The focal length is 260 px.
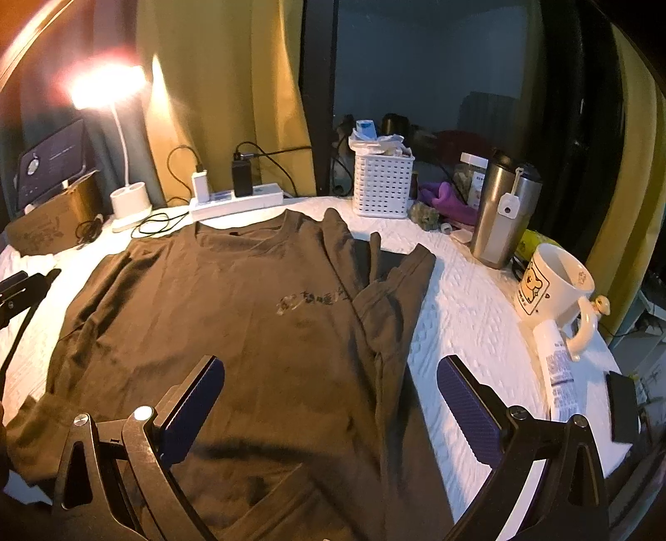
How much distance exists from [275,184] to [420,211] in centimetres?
29.6

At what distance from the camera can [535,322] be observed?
234mm

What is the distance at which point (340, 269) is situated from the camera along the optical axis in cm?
29.7

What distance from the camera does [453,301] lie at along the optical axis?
283mm

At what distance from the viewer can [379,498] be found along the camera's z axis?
124 millimetres

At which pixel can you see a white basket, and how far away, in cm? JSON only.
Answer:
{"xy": [383, 183], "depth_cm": 40.2}

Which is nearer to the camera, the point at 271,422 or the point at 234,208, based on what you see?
the point at 271,422

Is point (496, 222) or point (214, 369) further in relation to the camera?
point (496, 222)

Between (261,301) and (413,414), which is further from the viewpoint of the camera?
(261,301)

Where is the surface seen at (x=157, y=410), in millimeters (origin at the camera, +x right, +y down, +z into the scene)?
(-57, 41, 63)

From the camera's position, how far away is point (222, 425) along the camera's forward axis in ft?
0.547

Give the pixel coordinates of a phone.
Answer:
[622,406]

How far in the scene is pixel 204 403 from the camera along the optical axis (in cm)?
8.2

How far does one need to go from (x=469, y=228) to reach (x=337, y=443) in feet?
1.338

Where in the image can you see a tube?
[556,371]

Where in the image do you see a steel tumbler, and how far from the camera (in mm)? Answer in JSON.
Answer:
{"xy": [502, 212], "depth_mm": 267}

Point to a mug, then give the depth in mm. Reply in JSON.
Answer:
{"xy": [550, 287], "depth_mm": 208}

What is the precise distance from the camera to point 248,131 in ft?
1.392

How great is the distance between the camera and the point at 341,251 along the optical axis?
0.324m

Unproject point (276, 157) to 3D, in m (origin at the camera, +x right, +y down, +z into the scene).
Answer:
(-0.106, -0.251, 0.451)

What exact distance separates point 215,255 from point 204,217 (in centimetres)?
15.0

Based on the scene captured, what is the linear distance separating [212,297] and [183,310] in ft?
0.128
